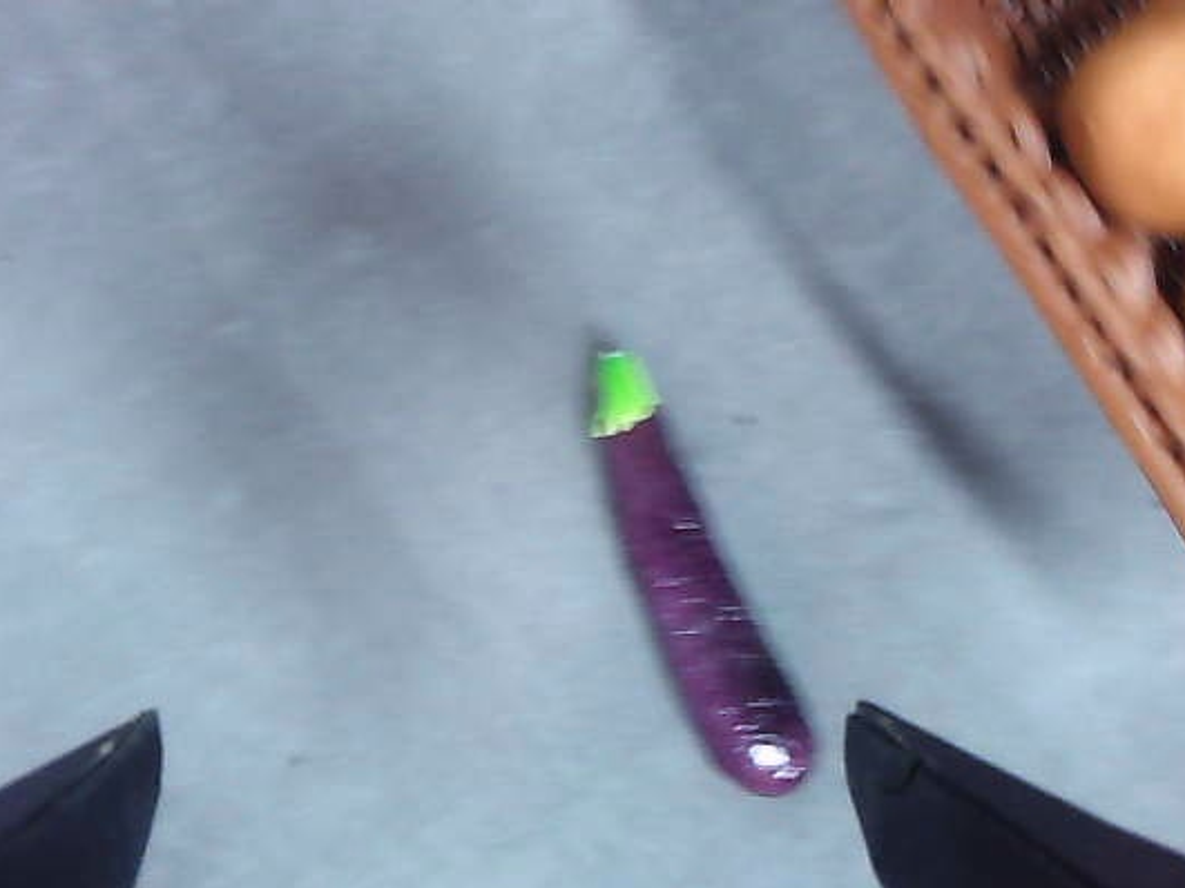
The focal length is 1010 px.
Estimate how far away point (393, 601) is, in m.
0.398
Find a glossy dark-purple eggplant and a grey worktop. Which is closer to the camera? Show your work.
Glossy dark-purple eggplant: at (699, 594), depth ≈ 36.6 cm
Grey worktop: at (224, 449), depth ≈ 40.9 cm
Comparison: 36.6 < 40.9
Closer to the camera: glossy dark-purple eggplant
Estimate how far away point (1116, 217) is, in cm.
22.8
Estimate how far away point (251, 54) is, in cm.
43.6
